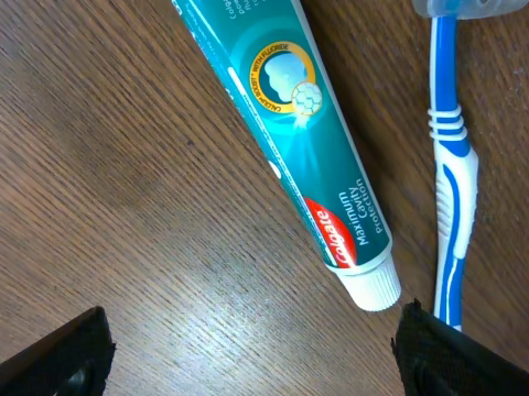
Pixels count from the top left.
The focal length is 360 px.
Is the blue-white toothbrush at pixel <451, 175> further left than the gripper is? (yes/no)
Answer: no
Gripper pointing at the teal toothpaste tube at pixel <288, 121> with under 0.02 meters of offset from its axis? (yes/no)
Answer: no
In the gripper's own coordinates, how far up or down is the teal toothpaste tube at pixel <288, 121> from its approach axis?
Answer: up by 0.052 meters
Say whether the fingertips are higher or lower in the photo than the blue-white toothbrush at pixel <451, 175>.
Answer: lower
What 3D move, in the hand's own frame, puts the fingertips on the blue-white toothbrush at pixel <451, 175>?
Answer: right by 0.057 meters; up by 0.033 meters; forward by 0.025 meters
